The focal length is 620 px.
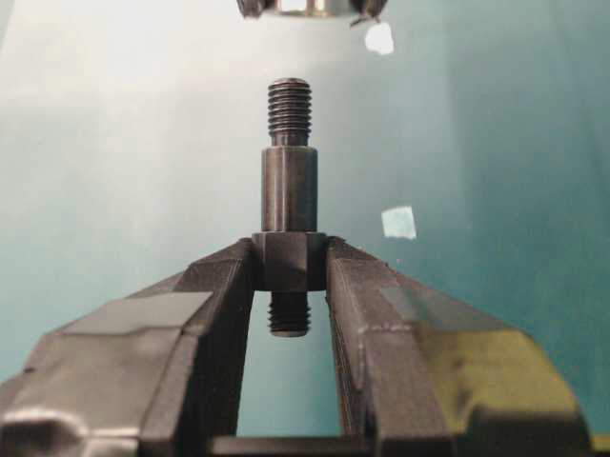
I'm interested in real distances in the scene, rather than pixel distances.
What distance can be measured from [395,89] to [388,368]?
0.639ft

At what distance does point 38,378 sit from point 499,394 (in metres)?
0.05

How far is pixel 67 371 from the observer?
0.236ft

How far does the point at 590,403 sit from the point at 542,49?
13.8cm

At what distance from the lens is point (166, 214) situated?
0.25m

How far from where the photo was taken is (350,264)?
0.424ft

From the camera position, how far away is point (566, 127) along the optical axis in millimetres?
235

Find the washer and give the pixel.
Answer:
(305, 9)

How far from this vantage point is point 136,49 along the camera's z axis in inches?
11.08

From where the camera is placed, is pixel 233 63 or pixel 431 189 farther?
pixel 233 63

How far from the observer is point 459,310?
9.1 cm

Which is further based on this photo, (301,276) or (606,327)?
(606,327)

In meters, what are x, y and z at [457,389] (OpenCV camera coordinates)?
(0.017, 0.017, 0.069)

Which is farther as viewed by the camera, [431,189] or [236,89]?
[236,89]

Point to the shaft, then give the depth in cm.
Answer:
(289, 189), 15.7 cm

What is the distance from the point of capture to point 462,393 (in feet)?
0.22

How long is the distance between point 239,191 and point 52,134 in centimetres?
9.1

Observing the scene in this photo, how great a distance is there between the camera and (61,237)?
0.25m

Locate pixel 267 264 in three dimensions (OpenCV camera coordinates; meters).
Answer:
(-0.008, 0.007, 0.154)
